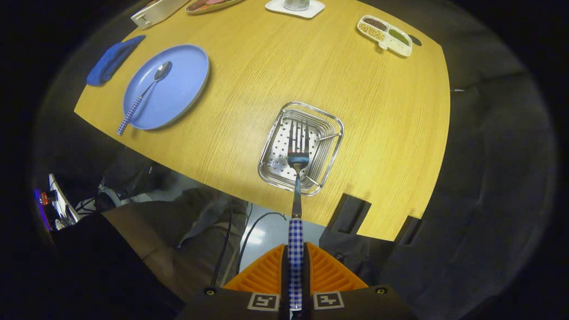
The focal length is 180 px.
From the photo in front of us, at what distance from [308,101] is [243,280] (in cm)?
29.8

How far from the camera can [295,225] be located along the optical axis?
13.8 cm

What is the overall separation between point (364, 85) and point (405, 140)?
14.6cm

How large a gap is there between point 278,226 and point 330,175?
0.936 metres

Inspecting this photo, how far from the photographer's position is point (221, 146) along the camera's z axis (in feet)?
0.964

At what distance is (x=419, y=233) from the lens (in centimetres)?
27.4

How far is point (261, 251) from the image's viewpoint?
1.084m

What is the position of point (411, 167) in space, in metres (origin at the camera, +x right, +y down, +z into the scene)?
(0.251, 0.011, 0.292)

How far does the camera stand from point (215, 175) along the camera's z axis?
296 millimetres

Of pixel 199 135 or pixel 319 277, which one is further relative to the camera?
pixel 199 135

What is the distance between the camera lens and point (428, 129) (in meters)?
0.290

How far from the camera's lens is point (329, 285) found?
0.071m

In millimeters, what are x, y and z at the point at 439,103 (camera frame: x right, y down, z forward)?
(365, -171, 289)

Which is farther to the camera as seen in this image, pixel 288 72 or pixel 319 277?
pixel 288 72

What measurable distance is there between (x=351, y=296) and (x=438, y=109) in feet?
1.504

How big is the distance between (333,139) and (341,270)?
0.788ft

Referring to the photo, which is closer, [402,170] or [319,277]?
[319,277]

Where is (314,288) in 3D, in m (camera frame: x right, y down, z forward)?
(0.014, 0.077, 0.070)

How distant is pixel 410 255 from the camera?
41.9 centimetres

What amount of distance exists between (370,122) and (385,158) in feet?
0.267

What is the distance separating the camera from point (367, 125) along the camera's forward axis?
0.293 meters
